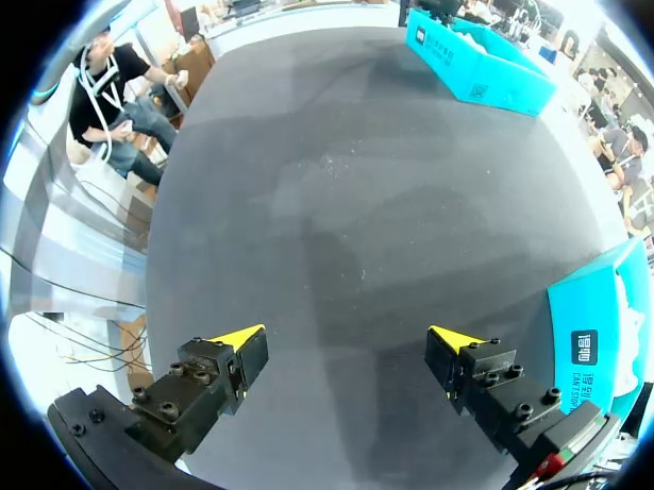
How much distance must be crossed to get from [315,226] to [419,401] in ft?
0.844

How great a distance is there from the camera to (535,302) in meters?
0.214

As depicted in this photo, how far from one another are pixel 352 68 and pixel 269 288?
0.509 meters

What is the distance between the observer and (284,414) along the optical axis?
8.44 inches

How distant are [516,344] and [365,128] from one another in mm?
411

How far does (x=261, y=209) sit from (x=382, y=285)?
0.626 feet

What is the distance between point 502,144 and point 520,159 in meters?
0.049

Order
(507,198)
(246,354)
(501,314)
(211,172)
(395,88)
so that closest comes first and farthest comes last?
1. (246,354)
2. (501,314)
3. (507,198)
4. (211,172)
5. (395,88)

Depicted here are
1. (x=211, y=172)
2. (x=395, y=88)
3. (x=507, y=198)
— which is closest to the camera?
(x=507, y=198)

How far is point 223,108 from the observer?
40.2 centimetres

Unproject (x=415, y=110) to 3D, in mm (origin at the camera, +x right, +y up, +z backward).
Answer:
(160, 257, -342)

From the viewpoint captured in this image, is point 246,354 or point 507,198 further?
point 507,198

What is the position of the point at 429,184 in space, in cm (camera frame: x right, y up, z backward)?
(14.5, 8.8, -28.9)

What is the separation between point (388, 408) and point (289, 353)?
0.137 metres

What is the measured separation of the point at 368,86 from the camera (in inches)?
14.77

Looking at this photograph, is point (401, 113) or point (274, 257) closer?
point (274, 257)

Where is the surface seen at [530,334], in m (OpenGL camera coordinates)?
(0.290, -0.130, -0.202)

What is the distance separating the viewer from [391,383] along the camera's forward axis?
21.5 cm

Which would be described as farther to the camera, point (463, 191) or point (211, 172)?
point (211, 172)

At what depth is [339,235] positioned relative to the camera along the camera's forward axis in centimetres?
27.8

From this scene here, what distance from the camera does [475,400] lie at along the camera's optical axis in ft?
0.165

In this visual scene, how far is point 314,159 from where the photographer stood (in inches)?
12.59

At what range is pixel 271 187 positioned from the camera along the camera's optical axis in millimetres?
312
